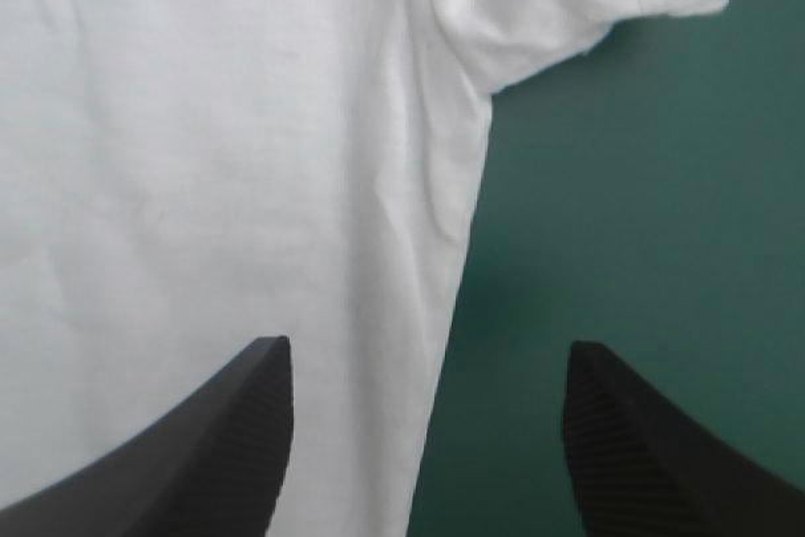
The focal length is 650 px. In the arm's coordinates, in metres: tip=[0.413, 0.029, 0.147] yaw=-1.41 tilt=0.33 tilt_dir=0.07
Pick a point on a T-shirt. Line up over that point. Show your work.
T-shirt: at (198, 125)
Where the gripper would land: (418, 316)
Error right in the picture ≈ -0.063 m
Error up in the picture ≈ 0.053 m
Picture right, in the arm's axes = (cos(yaw), sin(yaw)) = (cos(-1.41), sin(-1.41)) = (0.160, -0.987)
Picture up, in the arm's axes = (-sin(yaw), cos(yaw)) = (0.987, 0.160)
Move = error right · picture right + error up · picture up = -0.063 · (0.160, -0.987) + 0.053 · (0.987, 0.160) = (0.042, 0.071) m
Goal = tip + move = (0.413, 0.029) + (0.042, 0.071) = (0.455, 0.100) m
Distance to move = √(0.042² + 0.071²) = 0.082 m
Already lined up (within 0.02 m)? 0.082 ≥ 0.02, so no
